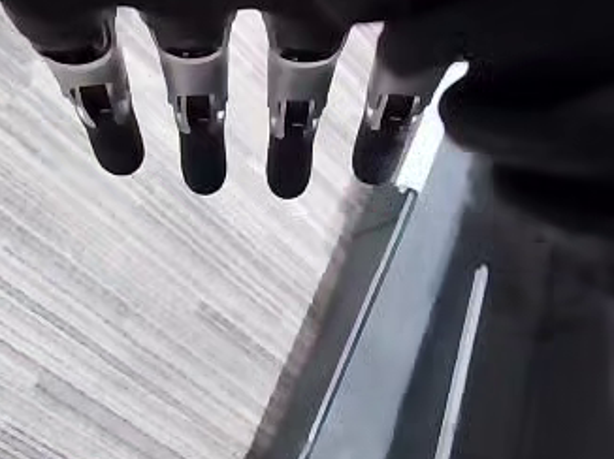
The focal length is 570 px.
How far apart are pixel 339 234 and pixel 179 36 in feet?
2.51

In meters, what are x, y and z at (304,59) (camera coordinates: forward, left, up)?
(0.136, 0.001, 0.037)

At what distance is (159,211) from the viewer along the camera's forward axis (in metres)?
0.70

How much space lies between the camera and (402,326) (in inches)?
26.92

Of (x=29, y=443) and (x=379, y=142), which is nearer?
(x=379, y=142)

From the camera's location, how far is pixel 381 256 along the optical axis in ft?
2.33

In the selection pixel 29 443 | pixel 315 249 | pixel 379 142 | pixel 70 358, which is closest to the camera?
pixel 379 142

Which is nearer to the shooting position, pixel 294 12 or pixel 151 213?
pixel 294 12

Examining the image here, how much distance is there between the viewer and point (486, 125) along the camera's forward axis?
0.07m

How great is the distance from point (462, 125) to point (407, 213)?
2.235ft

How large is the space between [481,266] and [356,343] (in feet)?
0.85

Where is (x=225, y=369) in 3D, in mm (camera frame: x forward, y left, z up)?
(679, 99, -170)

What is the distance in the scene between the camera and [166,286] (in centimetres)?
67.1

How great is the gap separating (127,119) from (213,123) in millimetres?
23

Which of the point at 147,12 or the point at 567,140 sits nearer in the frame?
the point at 567,140

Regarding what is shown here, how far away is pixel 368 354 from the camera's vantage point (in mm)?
642

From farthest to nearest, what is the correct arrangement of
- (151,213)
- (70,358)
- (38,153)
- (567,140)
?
1. (151,213)
2. (38,153)
3. (70,358)
4. (567,140)

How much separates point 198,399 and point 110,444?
0.12 metres

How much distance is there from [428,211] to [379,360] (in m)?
0.23

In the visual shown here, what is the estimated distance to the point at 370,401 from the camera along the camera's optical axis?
2.048 ft

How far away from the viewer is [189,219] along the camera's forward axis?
28.49 inches

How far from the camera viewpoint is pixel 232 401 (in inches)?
26.40

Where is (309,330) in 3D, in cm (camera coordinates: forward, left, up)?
(78.1, -0.5, -13.8)
